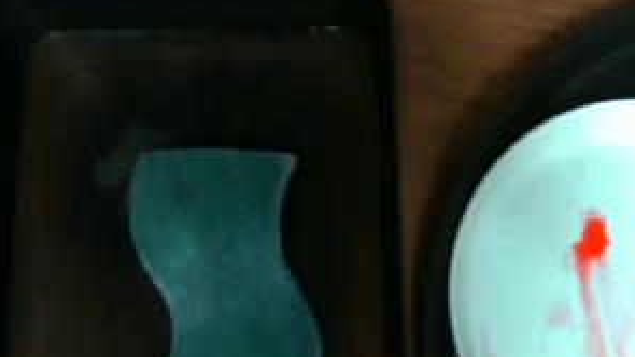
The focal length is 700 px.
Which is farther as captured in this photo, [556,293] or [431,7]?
[431,7]

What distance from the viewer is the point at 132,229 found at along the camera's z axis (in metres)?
0.315

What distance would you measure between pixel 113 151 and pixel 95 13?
0.211ft

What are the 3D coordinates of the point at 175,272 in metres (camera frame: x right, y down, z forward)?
(-0.058, 0.040, 0.304)

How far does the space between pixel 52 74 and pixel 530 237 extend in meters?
0.242

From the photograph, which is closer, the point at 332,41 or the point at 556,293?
the point at 556,293

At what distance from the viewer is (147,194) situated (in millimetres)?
313

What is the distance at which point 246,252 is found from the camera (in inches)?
11.91

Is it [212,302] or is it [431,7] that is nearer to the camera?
[212,302]

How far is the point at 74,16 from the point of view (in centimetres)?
35.9

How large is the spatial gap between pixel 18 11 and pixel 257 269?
0.163m

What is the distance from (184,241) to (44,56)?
13.0 cm

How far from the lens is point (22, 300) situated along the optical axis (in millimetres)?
335

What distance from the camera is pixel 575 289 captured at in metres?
0.306

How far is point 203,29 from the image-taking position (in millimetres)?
366

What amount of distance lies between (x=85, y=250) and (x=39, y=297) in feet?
0.094

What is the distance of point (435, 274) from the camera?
0.304 m

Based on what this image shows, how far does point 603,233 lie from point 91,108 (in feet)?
0.824

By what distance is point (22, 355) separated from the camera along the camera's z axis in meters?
0.328

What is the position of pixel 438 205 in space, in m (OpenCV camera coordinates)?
(0.058, 0.013, 0.332)

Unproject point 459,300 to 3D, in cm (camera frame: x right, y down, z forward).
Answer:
(6.2, 5.3, 29.9)
